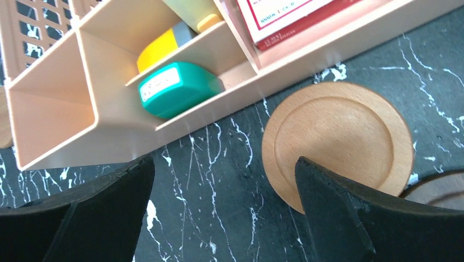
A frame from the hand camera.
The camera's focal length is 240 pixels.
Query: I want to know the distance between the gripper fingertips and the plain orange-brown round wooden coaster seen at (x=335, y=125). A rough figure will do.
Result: 3 inches.
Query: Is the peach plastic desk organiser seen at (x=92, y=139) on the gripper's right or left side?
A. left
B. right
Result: A. left
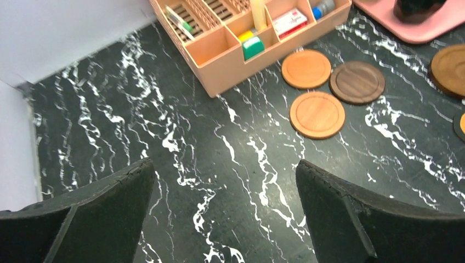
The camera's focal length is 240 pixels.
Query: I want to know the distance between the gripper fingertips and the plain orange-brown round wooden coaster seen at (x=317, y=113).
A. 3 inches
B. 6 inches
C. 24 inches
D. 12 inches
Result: D. 12 inches
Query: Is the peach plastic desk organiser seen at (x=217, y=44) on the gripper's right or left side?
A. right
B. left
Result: B. left
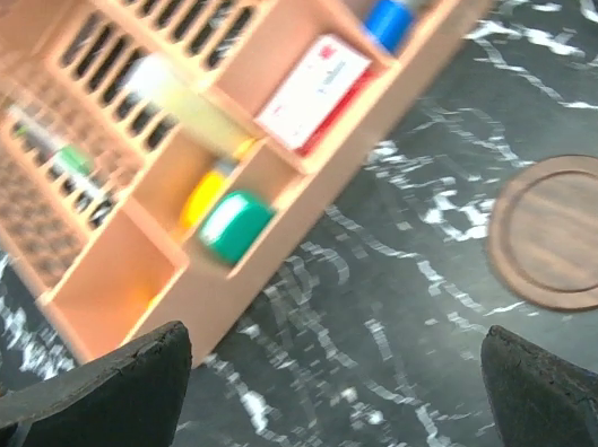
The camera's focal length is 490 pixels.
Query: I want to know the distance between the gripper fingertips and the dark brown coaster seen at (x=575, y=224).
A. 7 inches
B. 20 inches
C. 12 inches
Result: A. 7 inches
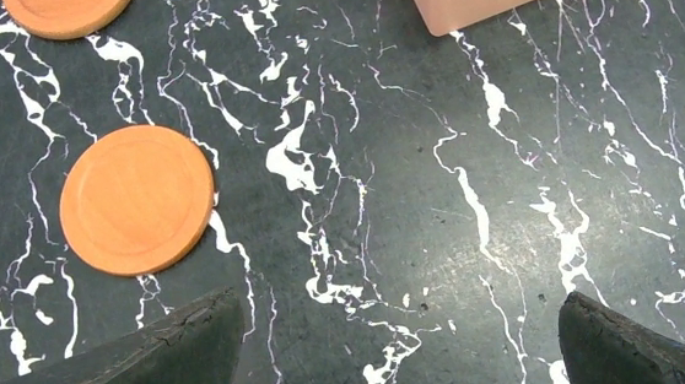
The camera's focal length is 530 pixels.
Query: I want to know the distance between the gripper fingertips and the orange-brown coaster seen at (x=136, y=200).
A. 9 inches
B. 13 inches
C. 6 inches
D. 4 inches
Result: A. 9 inches
